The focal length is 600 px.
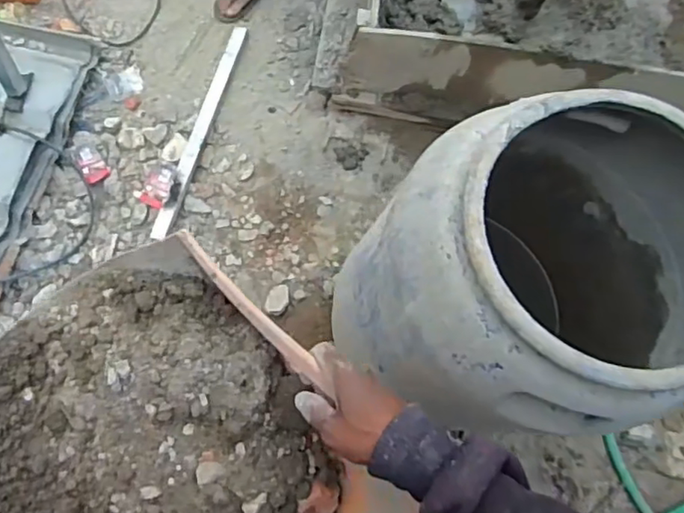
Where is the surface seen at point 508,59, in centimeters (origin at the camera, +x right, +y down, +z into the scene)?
(35.0, -42.8, 129.4)

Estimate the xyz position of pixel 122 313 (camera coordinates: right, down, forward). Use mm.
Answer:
(-203, 51, 535)

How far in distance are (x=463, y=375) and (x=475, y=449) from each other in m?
0.258

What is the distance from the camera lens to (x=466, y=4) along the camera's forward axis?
1558 mm

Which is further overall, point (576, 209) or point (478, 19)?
point (478, 19)

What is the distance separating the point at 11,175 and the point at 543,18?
1.454m

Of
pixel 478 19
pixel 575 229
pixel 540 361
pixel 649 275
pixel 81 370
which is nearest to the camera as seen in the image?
pixel 81 370

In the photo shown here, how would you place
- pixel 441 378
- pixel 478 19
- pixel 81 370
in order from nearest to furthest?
pixel 81 370
pixel 441 378
pixel 478 19

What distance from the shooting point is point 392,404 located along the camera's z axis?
1.610 ft

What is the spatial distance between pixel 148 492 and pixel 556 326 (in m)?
0.879

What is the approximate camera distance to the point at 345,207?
1.458 metres

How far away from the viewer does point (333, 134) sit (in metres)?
1.488

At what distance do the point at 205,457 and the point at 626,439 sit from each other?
3.661 ft

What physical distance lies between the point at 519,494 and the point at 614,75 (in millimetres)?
1074

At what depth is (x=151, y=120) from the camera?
5.085 ft

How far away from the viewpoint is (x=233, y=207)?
4.854ft

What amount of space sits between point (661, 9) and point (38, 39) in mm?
1711

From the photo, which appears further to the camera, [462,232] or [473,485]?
[462,232]

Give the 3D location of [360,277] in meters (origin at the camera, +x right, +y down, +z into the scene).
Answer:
(0.023, 0.026, 0.908)

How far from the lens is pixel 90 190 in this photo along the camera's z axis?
1.476 m

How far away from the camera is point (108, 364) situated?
0.533 metres

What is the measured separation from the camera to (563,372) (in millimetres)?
621

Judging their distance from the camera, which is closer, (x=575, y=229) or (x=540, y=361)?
(x=540, y=361)
